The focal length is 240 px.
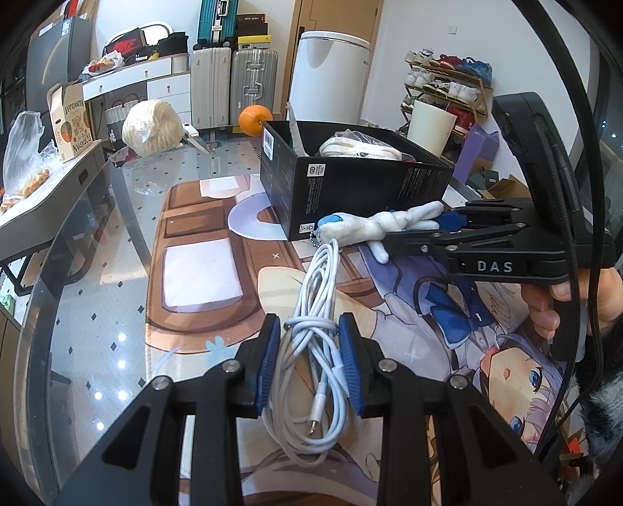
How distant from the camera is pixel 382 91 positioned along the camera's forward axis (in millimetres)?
1950

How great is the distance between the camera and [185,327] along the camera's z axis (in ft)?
0.425

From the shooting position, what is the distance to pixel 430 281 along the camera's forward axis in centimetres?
18.8

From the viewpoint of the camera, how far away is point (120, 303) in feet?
1.851

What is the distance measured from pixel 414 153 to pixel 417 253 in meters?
0.159

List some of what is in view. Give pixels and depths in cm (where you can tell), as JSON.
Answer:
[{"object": "plush toy", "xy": [373, 228], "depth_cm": 18.4}, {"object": "black box", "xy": [350, 187], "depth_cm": 17.9}, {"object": "bagged round loaf", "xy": [152, 127], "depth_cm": 27.6}, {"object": "coiled white cable", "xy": [315, 295]}, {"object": "printed mat", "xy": [203, 272], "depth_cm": 16.3}]

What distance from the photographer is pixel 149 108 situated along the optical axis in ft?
0.889

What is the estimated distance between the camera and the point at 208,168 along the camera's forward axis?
122.3cm

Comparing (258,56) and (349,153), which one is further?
(258,56)

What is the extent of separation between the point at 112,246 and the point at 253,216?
2.922 ft

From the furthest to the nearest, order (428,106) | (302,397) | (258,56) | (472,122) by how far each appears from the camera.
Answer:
(258,56)
(472,122)
(428,106)
(302,397)

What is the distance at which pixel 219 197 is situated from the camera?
23.5cm

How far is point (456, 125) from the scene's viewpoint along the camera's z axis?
1.166 m

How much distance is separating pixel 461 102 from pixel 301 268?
1.632 meters

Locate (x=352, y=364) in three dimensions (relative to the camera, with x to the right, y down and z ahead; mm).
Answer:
(16, 38, 80)

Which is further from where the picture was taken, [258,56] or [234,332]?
[258,56]

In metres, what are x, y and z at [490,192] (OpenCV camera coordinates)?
(1.022, -0.377, 1.040)

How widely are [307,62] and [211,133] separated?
5.296ft
